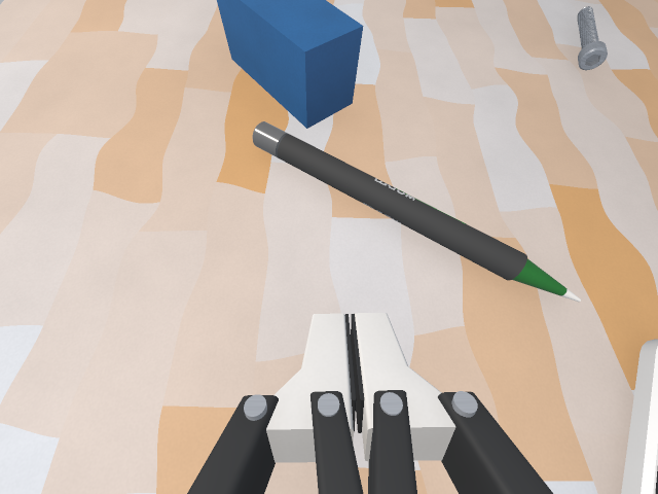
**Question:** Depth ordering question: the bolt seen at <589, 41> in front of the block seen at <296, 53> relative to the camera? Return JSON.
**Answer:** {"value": false}

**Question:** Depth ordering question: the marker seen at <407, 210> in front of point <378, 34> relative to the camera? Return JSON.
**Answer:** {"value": true}

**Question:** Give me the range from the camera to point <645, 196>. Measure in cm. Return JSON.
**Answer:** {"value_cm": 12.8}

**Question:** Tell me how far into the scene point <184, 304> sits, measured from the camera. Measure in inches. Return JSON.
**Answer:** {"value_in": 3.8}

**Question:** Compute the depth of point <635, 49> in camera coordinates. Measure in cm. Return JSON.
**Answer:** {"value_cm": 18.1}

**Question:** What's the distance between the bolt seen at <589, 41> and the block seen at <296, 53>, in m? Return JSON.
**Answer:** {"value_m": 0.185}

